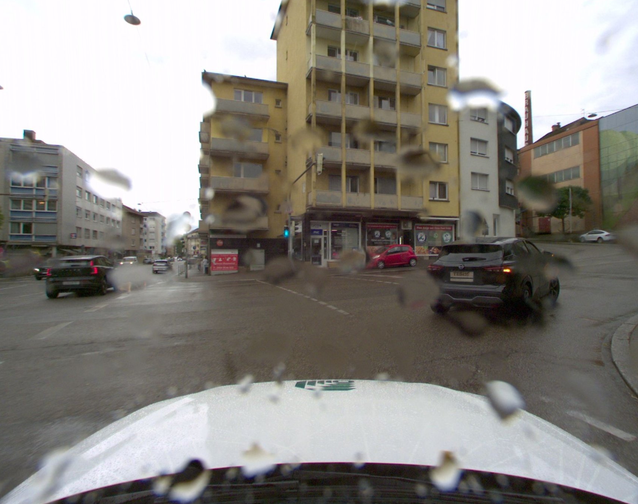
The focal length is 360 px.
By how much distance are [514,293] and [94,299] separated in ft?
42.0

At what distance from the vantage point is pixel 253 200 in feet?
97.2

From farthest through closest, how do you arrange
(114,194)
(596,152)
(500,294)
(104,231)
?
(114,194) → (104,231) → (596,152) → (500,294)

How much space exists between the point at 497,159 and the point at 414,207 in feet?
35.9

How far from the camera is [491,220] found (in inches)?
1175

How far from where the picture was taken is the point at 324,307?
8.71m

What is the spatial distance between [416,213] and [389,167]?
4233 mm

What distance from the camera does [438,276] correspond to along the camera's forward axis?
693 cm

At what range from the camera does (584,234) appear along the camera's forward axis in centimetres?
4708

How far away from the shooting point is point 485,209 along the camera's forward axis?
96.8ft

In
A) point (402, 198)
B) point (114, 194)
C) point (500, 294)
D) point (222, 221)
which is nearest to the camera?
point (500, 294)

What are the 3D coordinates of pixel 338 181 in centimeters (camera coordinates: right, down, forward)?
(137, -485, 2483)

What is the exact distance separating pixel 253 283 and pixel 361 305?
9.21 meters

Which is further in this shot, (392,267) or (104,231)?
(104,231)

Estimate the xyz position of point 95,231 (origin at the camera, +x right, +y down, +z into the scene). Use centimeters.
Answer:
(-3637, -332, 5871)

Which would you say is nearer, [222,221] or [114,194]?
[222,221]

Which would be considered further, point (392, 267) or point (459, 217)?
point (459, 217)

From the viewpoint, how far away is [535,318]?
22.5 feet

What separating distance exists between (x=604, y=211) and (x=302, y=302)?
193 feet

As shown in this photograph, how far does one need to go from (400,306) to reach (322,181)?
55.8 feet

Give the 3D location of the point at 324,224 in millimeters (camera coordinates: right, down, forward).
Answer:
(390, -1905, 25324)

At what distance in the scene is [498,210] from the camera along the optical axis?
30544mm

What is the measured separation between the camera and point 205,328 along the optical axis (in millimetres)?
6890
